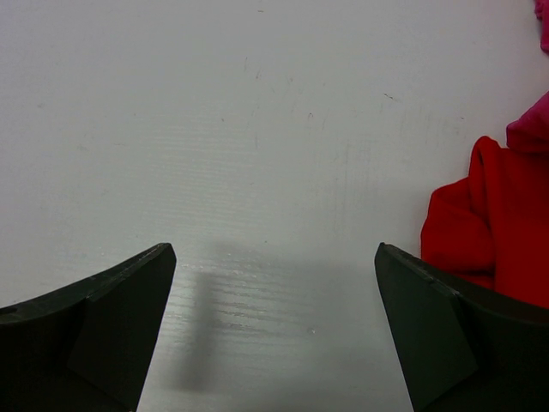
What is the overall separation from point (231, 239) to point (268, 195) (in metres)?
0.034

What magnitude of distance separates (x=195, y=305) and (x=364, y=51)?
20.4 centimetres

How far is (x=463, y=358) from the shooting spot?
78 millimetres

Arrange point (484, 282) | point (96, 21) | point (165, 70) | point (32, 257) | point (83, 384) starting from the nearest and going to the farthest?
point (83, 384) → point (484, 282) → point (32, 257) → point (165, 70) → point (96, 21)

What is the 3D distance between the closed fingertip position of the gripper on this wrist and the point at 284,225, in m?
0.042

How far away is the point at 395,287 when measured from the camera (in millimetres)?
123

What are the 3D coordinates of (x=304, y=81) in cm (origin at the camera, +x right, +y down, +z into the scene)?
(2.2, -8.4, 23.0)

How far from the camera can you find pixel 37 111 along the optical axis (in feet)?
0.751

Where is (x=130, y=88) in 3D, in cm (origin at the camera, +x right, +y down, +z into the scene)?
(-9.8, -8.1, 23.4)

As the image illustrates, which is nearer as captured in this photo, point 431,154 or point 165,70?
point 431,154

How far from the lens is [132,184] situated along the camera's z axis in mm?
203

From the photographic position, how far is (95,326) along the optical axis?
0.087m

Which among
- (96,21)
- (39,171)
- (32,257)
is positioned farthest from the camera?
(96,21)

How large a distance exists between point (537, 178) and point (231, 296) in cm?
16.6

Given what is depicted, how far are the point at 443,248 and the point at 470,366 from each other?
9.9 centimetres

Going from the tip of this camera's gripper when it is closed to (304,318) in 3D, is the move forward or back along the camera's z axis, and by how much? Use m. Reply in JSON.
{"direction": "forward", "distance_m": 0.019}

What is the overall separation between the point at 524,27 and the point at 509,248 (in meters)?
0.190

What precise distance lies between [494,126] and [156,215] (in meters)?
0.213

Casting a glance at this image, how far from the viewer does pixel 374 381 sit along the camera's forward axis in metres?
0.156

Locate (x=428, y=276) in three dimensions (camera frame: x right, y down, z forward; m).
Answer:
(0.046, 0.021, 0.099)

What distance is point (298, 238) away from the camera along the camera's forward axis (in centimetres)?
18.5

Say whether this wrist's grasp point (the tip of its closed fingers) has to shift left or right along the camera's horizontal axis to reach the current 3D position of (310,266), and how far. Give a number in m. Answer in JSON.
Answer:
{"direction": "right", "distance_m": 0.020}

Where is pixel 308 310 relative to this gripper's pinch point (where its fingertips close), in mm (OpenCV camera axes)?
(19, 32, 21)

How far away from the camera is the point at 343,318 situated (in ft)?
0.550

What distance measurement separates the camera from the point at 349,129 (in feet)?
0.699

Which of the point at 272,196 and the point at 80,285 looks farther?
the point at 272,196

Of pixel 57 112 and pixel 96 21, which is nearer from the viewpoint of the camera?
pixel 57 112
